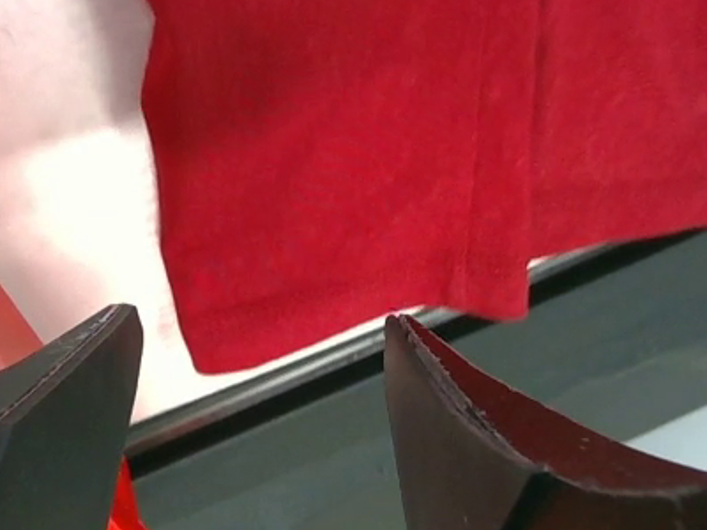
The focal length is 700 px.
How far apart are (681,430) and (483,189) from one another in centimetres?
25.0

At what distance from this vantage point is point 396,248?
0.778 feet

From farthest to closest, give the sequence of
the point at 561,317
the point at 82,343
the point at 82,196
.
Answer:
1. the point at 561,317
2. the point at 82,196
3. the point at 82,343

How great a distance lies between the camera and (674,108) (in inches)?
10.16

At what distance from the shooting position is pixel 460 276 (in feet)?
0.835

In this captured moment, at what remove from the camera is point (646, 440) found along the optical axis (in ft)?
1.312

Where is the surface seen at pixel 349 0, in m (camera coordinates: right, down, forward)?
(-0.001, -0.071, 0.186)

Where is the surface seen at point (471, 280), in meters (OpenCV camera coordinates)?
(0.042, 0.005, 0.255)

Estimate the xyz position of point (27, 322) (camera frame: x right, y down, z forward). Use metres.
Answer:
(-0.103, 0.018, 0.210)

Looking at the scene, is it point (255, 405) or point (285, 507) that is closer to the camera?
point (255, 405)

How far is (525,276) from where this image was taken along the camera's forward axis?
0.842 ft

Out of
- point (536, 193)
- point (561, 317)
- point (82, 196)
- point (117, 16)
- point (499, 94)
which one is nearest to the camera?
point (117, 16)

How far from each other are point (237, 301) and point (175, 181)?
5.0 cm

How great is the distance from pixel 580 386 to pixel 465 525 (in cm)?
27.7

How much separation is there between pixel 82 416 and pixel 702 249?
287mm

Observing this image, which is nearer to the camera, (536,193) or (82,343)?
(82,343)

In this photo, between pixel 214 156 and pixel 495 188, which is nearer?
pixel 214 156

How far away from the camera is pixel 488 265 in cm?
25.1

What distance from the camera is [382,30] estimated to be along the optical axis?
19.5cm

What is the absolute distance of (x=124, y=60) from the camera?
0.177 meters

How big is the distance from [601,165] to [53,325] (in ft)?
0.656

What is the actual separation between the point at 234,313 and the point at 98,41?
0.099 m

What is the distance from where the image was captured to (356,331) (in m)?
0.271
